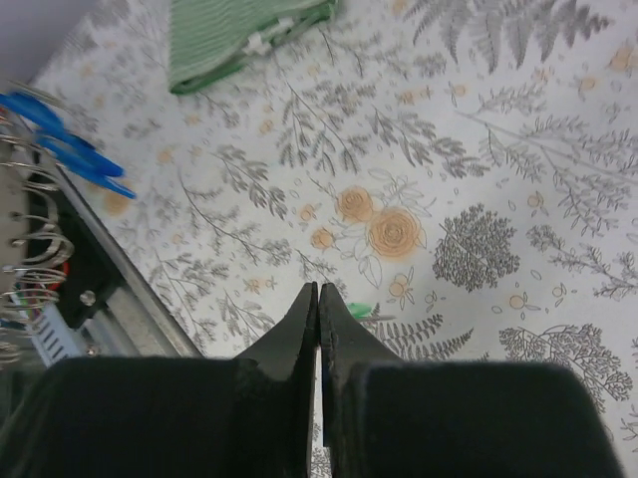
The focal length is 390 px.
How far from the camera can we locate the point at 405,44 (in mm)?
336

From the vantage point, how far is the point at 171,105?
0.411m

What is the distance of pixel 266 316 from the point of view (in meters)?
0.317

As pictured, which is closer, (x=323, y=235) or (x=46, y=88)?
(x=323, y=235)

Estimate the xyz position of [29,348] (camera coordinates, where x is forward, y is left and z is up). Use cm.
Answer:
(39.5, 30.0, -10.7)

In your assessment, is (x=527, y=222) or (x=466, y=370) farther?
(x=527, y=222)

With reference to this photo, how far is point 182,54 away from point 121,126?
10.7 cm

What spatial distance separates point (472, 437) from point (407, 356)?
0.258 metres

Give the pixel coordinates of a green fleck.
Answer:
(358, 310)

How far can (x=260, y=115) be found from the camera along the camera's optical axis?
1.209ft

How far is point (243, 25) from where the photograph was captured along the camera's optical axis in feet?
1.250

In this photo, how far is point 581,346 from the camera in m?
0.243

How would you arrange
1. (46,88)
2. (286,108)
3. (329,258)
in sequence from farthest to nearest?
1. (46,88)
2. (286,108)
3. (329,258)

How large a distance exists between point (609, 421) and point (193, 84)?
0.437 metres

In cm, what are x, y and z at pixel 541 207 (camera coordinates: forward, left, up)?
(27.0, -15.3, 2.5)

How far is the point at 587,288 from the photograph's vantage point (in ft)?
0.817

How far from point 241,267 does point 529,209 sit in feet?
0.749

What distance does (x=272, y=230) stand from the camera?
334mm
